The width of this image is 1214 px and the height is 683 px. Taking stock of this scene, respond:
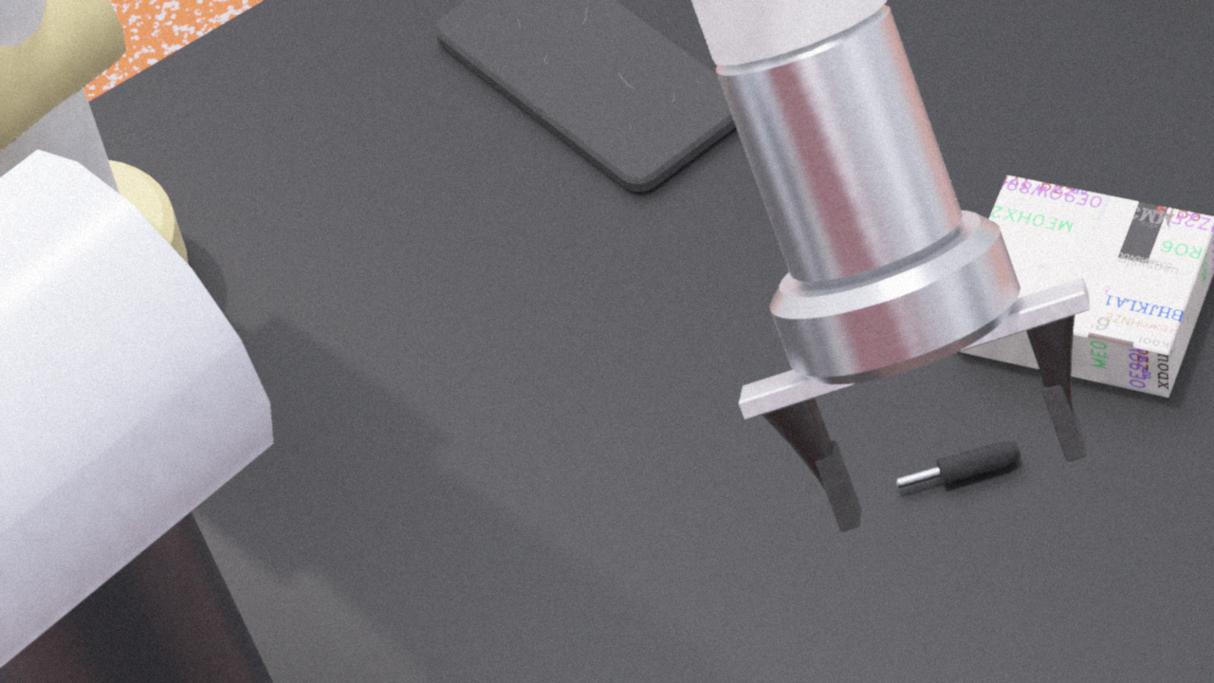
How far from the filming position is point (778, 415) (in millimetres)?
1064

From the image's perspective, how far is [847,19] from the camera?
3.327ft

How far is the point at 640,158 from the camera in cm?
156.4

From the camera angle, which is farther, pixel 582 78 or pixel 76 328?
pixel 582 78

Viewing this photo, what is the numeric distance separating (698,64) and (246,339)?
0.235m

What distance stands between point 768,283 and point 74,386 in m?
0.637

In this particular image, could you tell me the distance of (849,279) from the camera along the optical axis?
1033 mm

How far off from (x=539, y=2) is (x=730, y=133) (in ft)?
0.386

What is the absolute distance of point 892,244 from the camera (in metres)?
1.027

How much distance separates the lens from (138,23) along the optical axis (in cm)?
292.0

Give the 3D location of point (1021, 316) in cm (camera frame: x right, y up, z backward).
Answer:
(12.0, 0.7, -104.8)

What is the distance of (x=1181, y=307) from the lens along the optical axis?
57.02 inches

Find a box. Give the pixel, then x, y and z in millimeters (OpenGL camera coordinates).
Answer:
[1122,272], at (208, 28, -1464)

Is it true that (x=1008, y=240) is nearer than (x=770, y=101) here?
No

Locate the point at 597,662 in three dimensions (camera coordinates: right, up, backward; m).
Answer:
(-0.004, -0.125, -1.411)

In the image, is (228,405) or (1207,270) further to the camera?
(1207,270)

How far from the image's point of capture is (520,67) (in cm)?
160.7

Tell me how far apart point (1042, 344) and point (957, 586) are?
375 millimetres
